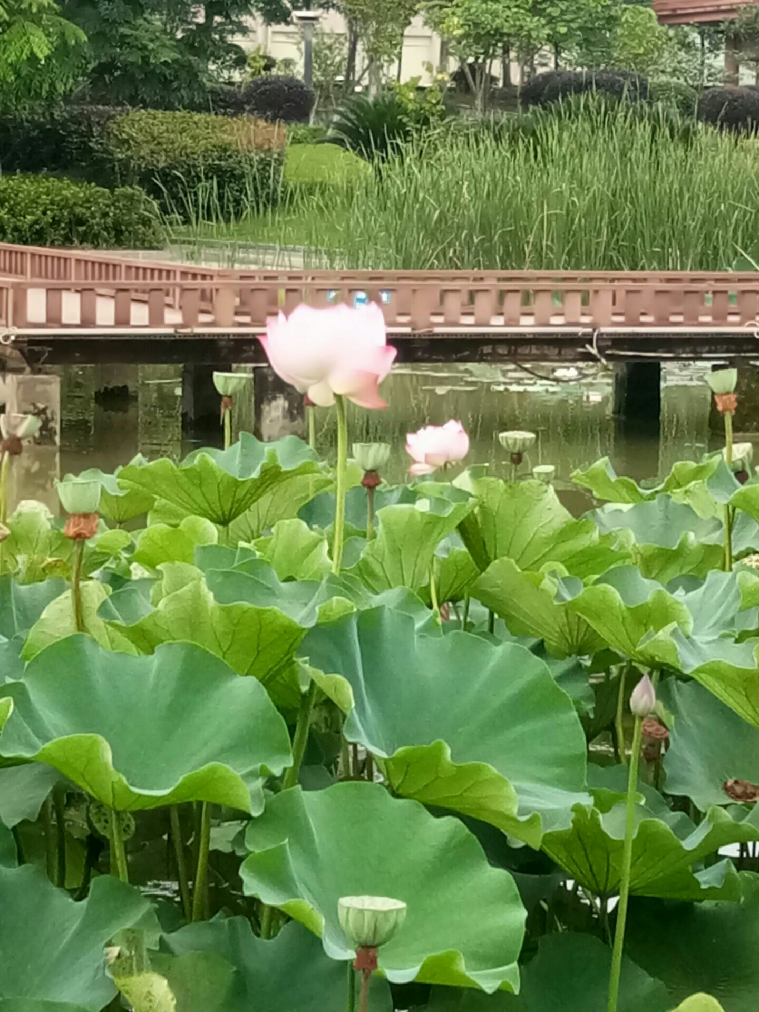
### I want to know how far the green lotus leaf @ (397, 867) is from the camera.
about 2.99 meters

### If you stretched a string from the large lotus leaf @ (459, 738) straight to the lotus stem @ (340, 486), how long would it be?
about 0.55 meters

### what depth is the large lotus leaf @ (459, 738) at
about 3.29 meters

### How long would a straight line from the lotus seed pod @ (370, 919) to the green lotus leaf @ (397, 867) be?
about 0.44 meters

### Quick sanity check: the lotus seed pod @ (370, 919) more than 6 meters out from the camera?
no

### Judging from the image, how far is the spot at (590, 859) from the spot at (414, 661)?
about 0.38 meters

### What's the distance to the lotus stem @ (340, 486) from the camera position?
about 3.67 meters

